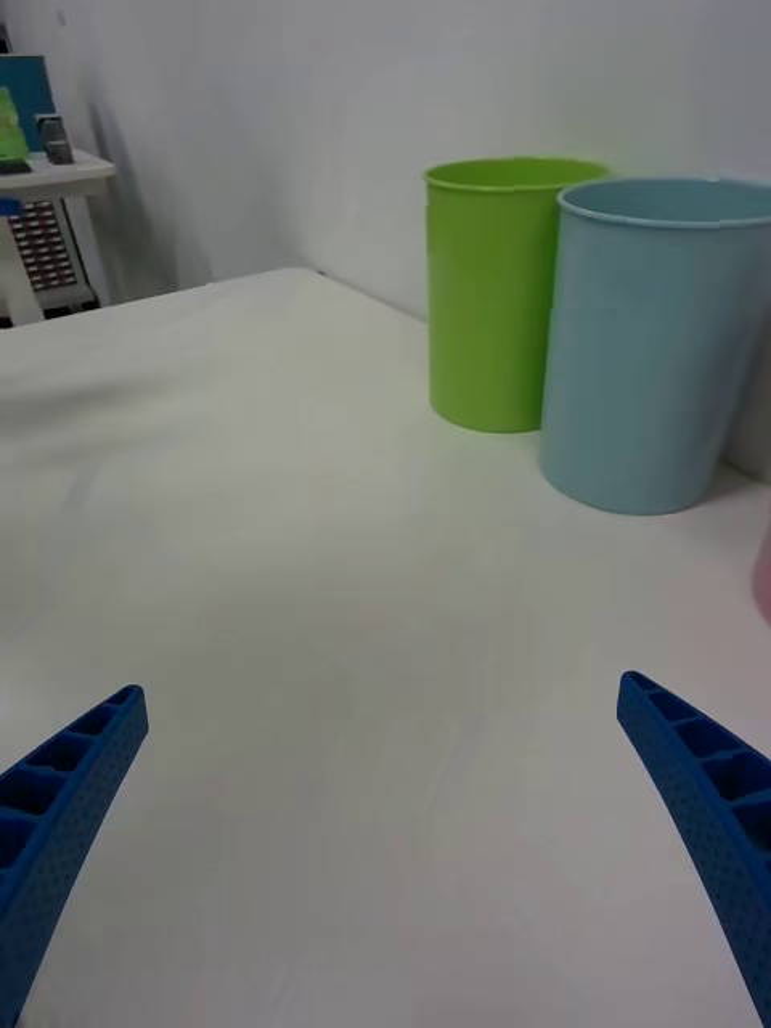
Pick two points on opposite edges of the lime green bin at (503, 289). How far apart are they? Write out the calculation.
Real span ≈ 26.0 cm
Edges: (517, 158), (517, 431)
Span in the image = 431 - 158 = 273 px
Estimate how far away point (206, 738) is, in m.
0.356
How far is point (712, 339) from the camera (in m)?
0.418
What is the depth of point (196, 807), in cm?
32.4
